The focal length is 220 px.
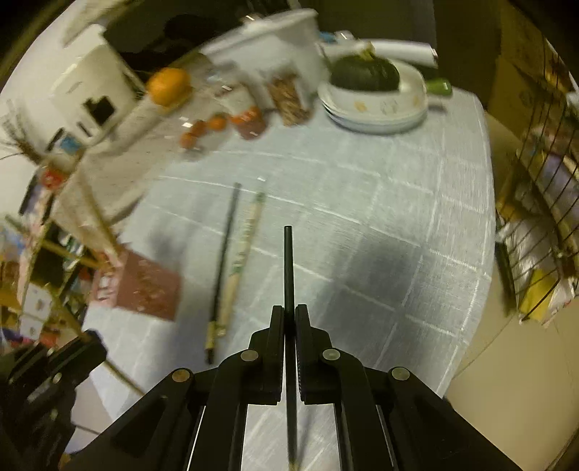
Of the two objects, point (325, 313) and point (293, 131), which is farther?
point (293, 131)

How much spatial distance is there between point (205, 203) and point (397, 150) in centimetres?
29.2

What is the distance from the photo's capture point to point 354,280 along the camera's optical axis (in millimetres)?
212

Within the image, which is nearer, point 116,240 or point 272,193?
point 116,240

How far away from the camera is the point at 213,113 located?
0.350 meters

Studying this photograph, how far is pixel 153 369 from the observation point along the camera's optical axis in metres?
0.244

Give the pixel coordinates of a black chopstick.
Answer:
(288, 268)

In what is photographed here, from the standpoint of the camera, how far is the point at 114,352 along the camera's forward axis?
0.279 meters

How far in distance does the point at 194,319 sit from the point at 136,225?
0.898 feet

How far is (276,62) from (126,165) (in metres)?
0.556

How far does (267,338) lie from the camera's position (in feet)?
0.306

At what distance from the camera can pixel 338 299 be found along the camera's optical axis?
211 mm

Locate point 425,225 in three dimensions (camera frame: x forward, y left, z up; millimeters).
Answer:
(207, -144, 31)

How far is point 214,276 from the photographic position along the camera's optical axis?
266 mm

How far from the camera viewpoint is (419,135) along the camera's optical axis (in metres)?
0.250

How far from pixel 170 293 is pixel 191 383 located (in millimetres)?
239

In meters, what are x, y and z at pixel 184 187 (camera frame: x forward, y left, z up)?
(0.365, 0.197, 0.123)

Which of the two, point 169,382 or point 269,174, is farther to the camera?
point 269,174
